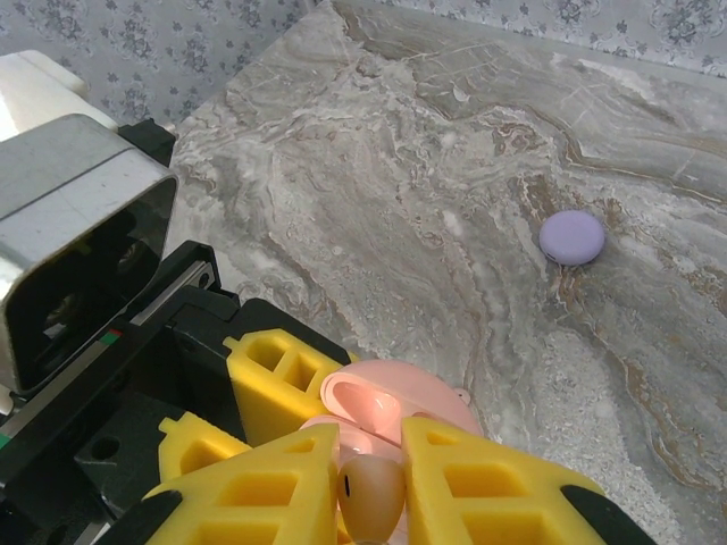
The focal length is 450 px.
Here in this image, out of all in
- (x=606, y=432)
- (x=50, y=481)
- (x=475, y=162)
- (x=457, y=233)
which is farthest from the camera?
(x=475, y=162)

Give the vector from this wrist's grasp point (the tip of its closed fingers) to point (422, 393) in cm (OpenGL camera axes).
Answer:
(1.4, 0.3, -2.5)

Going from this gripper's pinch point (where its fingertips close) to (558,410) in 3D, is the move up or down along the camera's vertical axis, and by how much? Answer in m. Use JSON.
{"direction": "down", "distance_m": 0.063}

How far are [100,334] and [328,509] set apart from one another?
92mm

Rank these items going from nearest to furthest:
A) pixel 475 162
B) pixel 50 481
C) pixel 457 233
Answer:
1. pixel 50 481
2. pixel 457 233
3. pixel 475 162

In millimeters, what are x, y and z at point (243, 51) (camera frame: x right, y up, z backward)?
(-196, 358, -712)

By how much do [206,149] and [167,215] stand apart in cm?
53.5

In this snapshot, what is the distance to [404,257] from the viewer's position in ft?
1.361

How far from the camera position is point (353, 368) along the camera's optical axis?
0.123m

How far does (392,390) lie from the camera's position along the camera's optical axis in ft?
0.385

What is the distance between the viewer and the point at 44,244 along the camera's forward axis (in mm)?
68

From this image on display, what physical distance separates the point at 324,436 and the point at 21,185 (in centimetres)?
6.7

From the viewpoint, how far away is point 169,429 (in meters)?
0.109

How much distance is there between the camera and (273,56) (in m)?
0.657

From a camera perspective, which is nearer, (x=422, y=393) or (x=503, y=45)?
(x=422, y=393)

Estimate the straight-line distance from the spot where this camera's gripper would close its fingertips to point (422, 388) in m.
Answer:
0.030

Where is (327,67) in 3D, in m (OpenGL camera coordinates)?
(-0.051, 0.281, -0.604)

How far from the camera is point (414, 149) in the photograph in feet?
1.584

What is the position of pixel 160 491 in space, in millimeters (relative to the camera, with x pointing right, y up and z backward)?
(-30, -32, -65)

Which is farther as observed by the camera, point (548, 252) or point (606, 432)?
point (548, 252)

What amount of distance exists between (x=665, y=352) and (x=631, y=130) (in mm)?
224

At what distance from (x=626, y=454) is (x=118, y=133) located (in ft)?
1.097

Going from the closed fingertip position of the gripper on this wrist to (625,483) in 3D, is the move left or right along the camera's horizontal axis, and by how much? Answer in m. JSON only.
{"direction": "right", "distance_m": 0.167}

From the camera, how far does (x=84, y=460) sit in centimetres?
10.4

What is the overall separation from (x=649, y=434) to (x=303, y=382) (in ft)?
0.886

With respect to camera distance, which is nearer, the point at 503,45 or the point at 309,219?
the point at 309,219

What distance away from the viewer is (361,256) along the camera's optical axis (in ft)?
1.407
